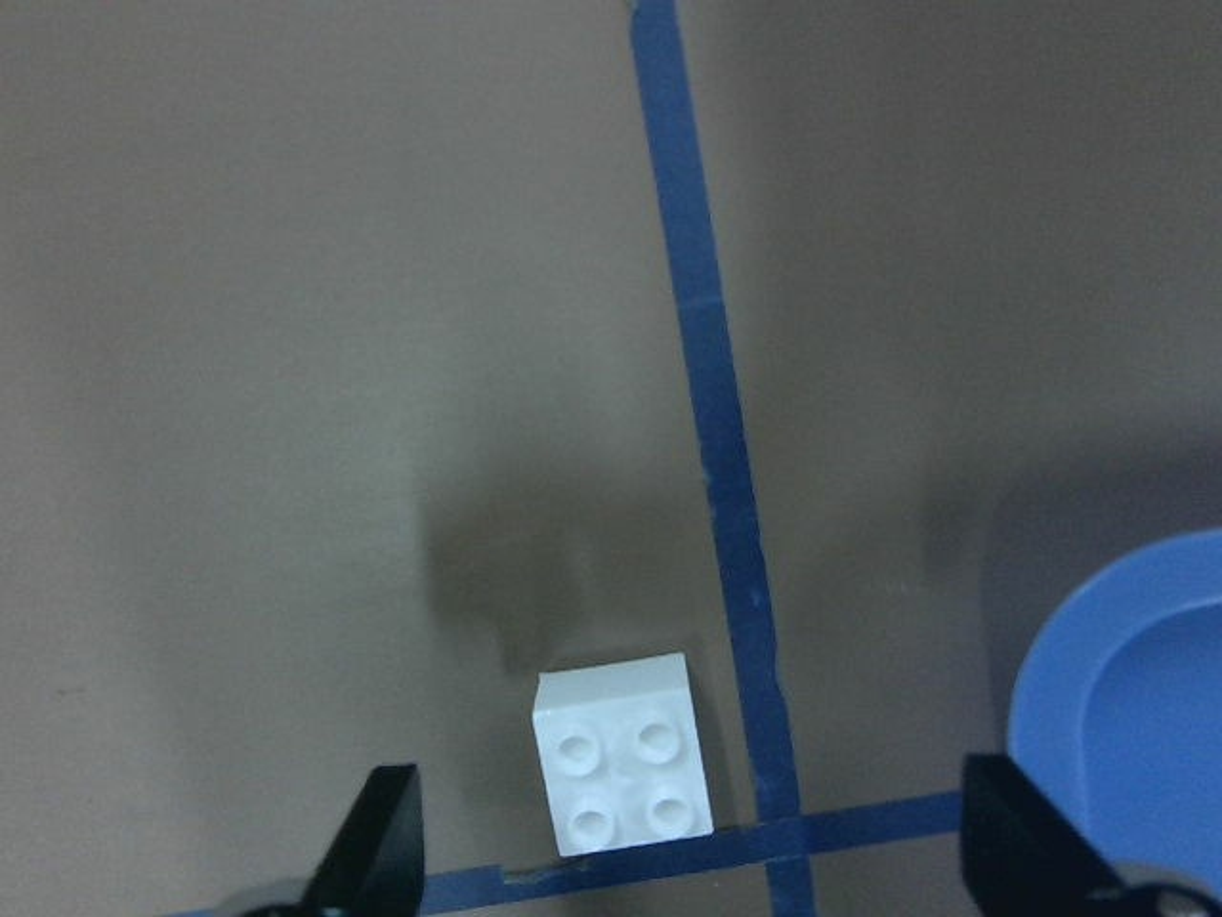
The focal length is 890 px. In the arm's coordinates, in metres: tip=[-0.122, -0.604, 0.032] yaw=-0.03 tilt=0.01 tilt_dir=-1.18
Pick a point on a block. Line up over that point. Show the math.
Block: at (627, 753)
Going straight down, the gripper lands at: (679, 742)
Gap right in the image ≈ -0.010 m
Gap up in the image ≈ -0.003 m
Image right, in the arm's axes = (cos(yaw), sin(yaw)) = (cos(-0.03), sin(-0.03)) = (1.000, -0.030)
Image up, in the arm's axes = (-sin(yaw), cos(yaw)) = (0.030, 1.000)
Move = gap right × image right + gap up × image up = -0.010 × (1.000, -0.030) + (-0.003) × (0.030, 1.000) = (-0.010, -0.003) m
Target = tip + move = (-0.122, -0.604) + (-0.010, -0.003) = (-0.132, -0.607) m
Distance to move = √((-0.010)² + (-0.003)²) = 0.010 m
Lined up before moving (within 0.02 m)? 0.010 < 0.02, so yes
